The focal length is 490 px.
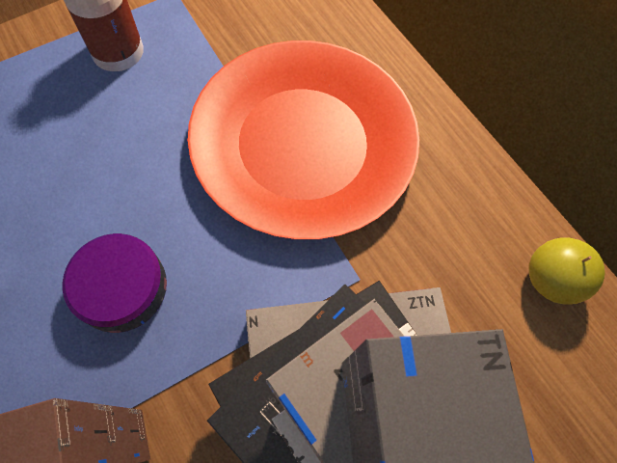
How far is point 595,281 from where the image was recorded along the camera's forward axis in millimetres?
434

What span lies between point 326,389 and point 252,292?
0.625 ft

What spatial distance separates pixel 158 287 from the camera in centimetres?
42.5

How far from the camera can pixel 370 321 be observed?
0.983 ft

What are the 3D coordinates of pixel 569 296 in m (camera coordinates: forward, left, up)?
(0.440, -0.225, -0.056)

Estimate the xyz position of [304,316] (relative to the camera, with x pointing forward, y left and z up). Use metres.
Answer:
(0.419, 0.004, -0.072)

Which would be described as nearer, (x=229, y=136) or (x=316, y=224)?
(x=316, y=224)

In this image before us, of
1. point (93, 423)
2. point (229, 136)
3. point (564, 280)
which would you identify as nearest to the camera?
point (93, 423)

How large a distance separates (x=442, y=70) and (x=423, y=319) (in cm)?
54.3

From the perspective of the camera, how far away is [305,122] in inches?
20.79

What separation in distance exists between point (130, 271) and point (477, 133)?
38.4 cm

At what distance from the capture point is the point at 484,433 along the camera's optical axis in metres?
0.200

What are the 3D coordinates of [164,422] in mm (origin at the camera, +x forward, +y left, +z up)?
(416, 123, -162)

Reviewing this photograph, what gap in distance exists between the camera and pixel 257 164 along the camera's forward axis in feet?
1.661

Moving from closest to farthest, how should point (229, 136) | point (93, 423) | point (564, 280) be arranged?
point (93, 423)
point (564, 280)
point (229, 136)

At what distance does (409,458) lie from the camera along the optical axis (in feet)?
0.638

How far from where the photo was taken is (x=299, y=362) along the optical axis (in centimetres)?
28.8

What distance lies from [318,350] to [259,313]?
13.5cm

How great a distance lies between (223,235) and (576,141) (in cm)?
49.0

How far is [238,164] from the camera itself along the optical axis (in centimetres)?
50.3

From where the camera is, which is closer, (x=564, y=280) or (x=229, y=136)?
(x=564, y=280)

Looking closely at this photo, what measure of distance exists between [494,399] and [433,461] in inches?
1.40
